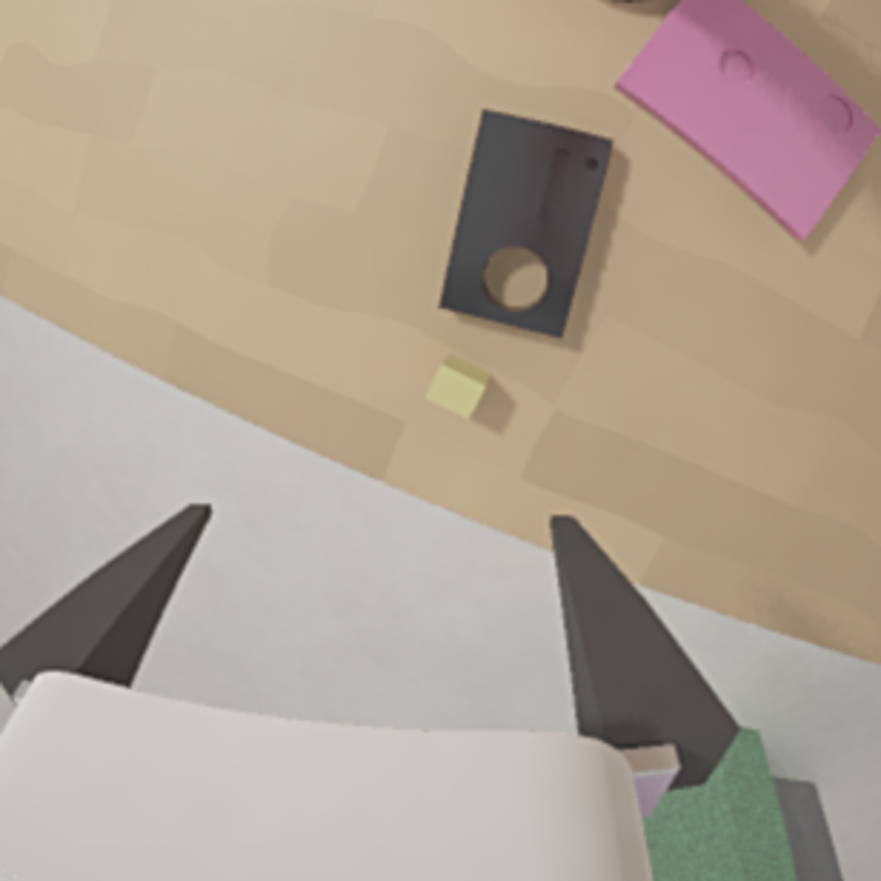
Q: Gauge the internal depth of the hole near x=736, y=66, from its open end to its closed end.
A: 0.5 cm
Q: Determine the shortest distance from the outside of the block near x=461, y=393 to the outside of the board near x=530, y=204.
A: 2.9 cm
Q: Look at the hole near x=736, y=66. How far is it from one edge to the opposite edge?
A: 2.1 cm
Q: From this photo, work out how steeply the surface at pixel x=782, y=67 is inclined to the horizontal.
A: 0 deg
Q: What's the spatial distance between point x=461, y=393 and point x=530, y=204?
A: 11.3 cm
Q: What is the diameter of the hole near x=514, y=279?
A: 3.6 cm
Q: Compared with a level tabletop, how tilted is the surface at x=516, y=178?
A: 0 deg
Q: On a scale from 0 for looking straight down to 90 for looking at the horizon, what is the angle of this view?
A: 26 deg
